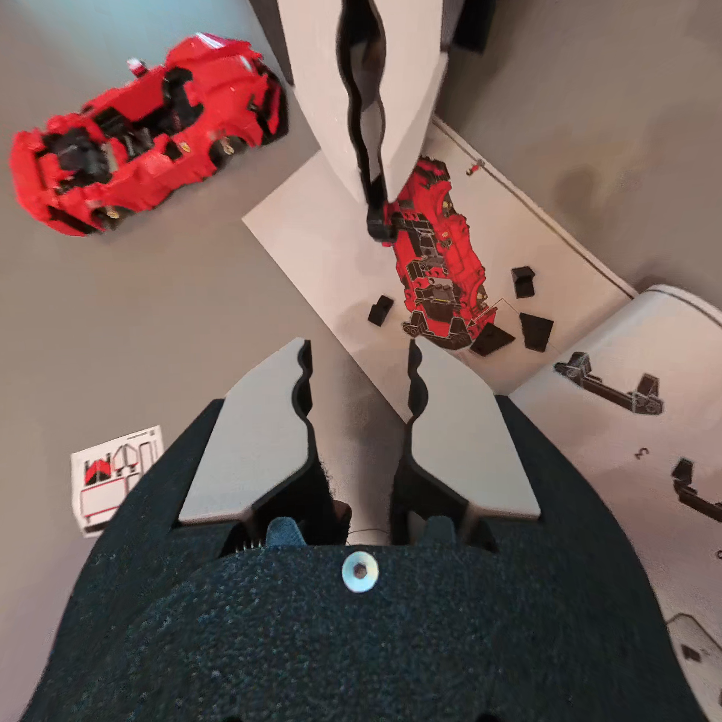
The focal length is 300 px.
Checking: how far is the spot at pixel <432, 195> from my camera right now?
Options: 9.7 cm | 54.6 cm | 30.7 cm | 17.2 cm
17.2 cm

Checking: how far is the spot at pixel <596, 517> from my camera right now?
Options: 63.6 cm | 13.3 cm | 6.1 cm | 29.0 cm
6.1 cm

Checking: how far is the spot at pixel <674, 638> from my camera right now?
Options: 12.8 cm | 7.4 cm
12.8 cm

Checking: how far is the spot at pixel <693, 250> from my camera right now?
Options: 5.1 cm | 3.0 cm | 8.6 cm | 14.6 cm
14.6 cm

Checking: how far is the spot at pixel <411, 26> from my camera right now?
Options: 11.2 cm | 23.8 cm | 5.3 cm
11.2 cm

